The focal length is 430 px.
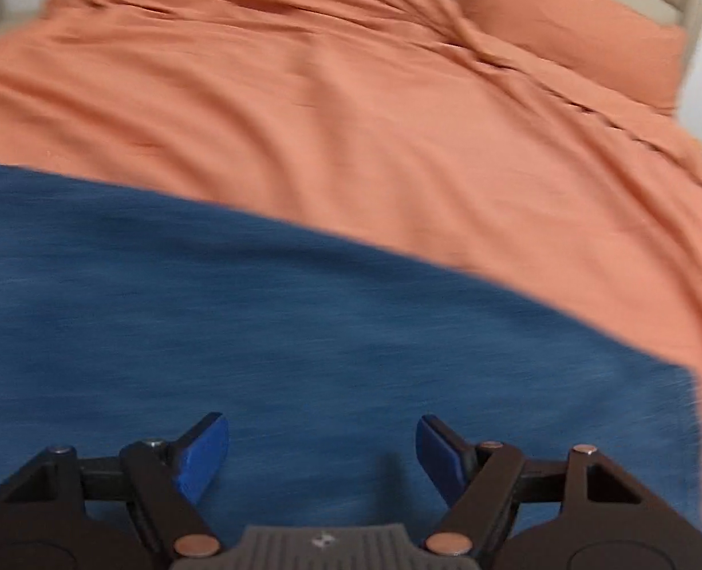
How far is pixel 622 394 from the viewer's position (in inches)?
9.89

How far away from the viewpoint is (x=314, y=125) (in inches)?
15.48

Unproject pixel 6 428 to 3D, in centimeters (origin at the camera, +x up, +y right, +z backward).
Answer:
(-7.4, -18.6, -16.5)

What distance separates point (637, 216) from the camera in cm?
39.5

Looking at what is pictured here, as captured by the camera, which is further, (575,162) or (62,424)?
(575,162)

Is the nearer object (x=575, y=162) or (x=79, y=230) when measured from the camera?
(x=79, y=230)

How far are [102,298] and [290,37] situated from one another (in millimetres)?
526

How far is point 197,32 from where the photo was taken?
0.548 metres

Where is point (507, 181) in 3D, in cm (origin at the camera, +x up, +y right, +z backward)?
(10.4, 15.4, -39.6)

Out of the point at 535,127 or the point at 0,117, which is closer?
the point at 0,117

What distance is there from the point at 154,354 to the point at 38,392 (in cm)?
7.4

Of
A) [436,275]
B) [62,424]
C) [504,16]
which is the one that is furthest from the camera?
[504,16]

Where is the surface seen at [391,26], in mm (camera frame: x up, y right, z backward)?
(460, 75, -658)

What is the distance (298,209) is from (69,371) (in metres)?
0.192

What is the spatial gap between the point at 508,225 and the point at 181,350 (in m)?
0.273

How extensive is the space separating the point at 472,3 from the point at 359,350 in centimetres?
89.7

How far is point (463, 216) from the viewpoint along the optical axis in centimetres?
33.9

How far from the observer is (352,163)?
35.4cm

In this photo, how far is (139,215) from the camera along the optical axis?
10.23 inches

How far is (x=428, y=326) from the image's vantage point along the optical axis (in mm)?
254

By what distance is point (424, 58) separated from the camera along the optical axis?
590mm

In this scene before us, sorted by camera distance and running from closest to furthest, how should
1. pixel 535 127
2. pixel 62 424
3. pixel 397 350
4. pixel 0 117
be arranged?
pixel 62 424 < pixel 397 350 < pixel 0 117 < pixel 535 127

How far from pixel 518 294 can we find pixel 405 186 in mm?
131
